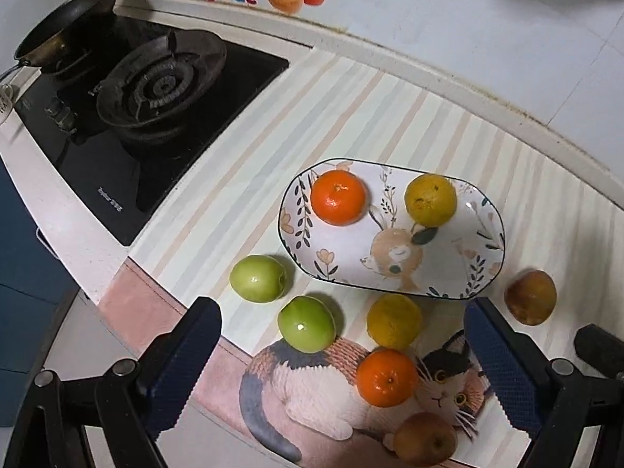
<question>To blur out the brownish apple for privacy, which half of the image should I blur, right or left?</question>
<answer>right</answer>
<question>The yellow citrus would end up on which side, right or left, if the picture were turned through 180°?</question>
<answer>left</answer>
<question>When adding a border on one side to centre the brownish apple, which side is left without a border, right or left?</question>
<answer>left</answer>
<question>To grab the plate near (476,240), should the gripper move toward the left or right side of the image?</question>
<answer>right</answer>
